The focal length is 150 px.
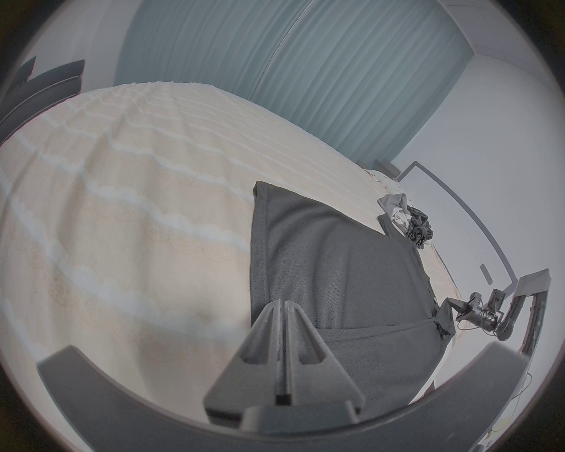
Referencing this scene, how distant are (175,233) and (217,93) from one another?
2.948ft

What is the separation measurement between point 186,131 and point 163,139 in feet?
0.195

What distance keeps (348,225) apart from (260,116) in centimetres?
63.5

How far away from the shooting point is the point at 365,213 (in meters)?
0.418

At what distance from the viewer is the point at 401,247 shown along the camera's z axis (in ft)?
1.219

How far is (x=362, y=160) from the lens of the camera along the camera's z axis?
62.63 inches

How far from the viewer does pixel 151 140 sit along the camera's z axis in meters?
0.163

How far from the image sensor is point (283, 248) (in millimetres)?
164

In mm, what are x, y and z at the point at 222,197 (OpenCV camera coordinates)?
(-68, -33, 169)

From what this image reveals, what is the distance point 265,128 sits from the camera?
0.478 m

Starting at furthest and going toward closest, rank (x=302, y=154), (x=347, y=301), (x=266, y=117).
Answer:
(x=266, y=117), (x=302, y=154), (x=347, y=301)

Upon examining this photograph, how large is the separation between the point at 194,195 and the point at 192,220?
3.5 cm

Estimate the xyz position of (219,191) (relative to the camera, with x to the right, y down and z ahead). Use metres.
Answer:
(-0.074, -0.041, 0.172)

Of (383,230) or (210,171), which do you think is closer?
(210,171)

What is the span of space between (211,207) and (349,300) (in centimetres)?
18.2

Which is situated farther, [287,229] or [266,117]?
[266,117]

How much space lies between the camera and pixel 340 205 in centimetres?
34.2

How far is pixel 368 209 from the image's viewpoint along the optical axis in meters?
0.466

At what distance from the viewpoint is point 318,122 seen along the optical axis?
1294mm

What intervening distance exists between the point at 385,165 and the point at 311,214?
189.0 cm

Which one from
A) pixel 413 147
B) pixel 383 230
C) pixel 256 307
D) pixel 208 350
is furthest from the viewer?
pixel 413 147

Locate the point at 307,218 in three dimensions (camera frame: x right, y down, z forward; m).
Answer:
(0.038, -0.011, 0.219)

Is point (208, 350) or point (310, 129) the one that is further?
point (310, 129)
